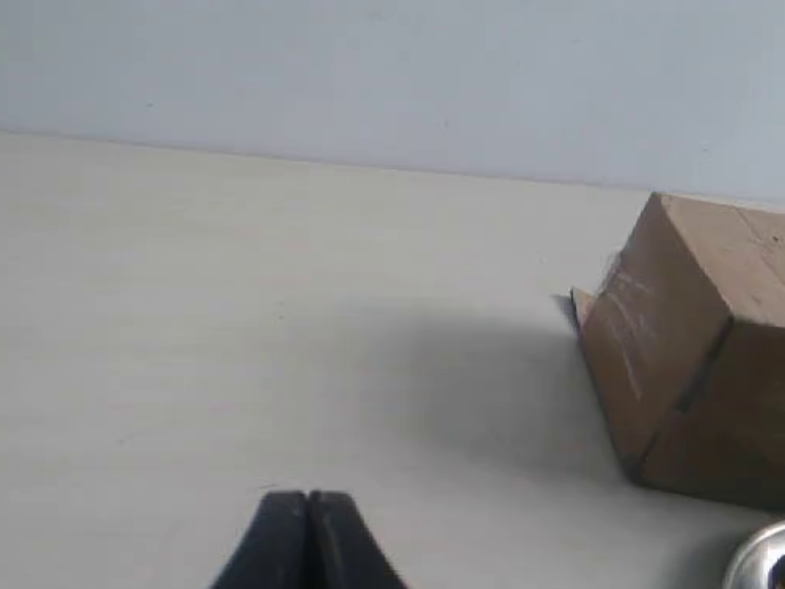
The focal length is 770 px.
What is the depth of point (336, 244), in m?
0.568
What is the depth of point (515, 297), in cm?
54.1
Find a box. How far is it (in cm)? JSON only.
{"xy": [701, 368], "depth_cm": 35.7}
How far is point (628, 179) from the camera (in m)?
0.742
